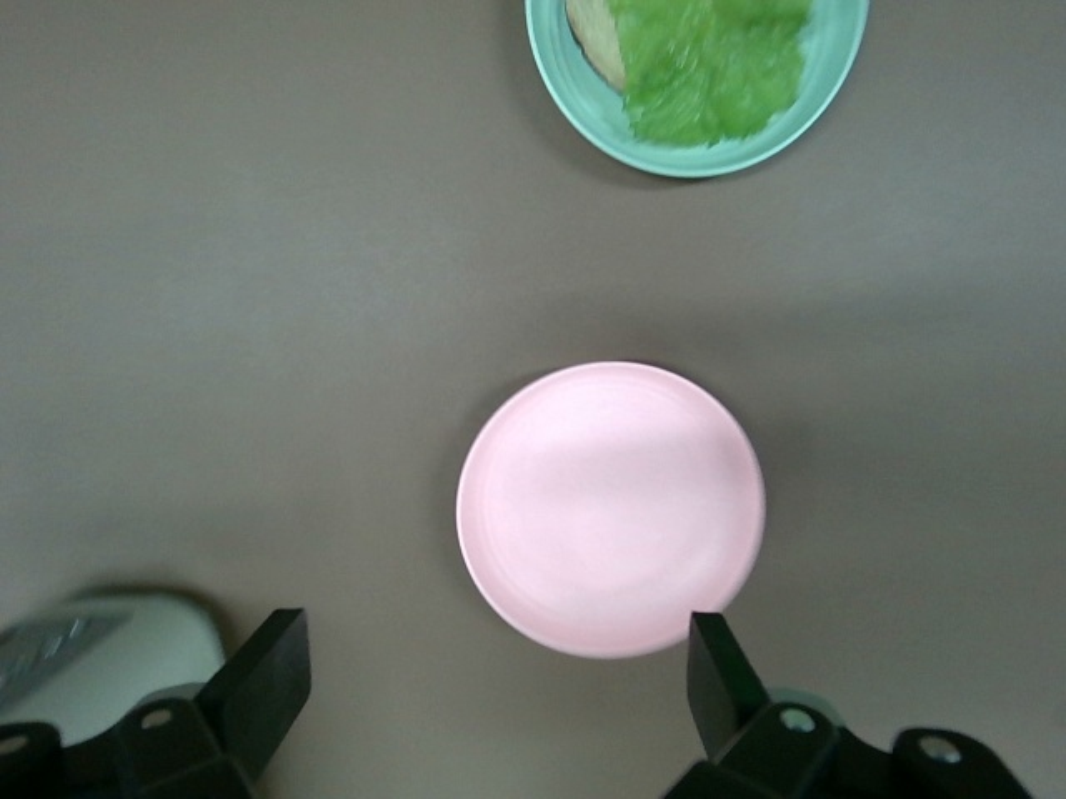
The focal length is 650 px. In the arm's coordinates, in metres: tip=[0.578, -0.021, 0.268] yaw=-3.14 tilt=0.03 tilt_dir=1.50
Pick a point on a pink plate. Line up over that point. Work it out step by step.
Pink plate: pixel (608, 508)
Spot straight below the gripper: (524, 451)
Offset right in the picture ~ 0.057 m
Offset up in the picture ~ -0.042 m
Picture right, in the arm's axes = (cos(yaw), sin(yaw)) = (cos(-3.14), sin(-3.14)) = (-1.000, -0.002)
Picture up, in the arm's axes = (-sin(yaw), cos(yaw)) = (0.002, -1.000)
Move = offset right * picture right + offset up * picture up = 0.057 * (-1.000, -0.002) + (-0.042) * (0.002, -1.000) = (-0.057, 0.042) m
Target = tip + move = (0.578, -0.021) + (-0.057, 0.042) = (0.521, 0.021) m
Distance to move = sqrt((-0.057)**2 + 0.042**2) = 0.071 m
Lined up before the move (within 0.02 m)? 0.071 >= 0.02, so no
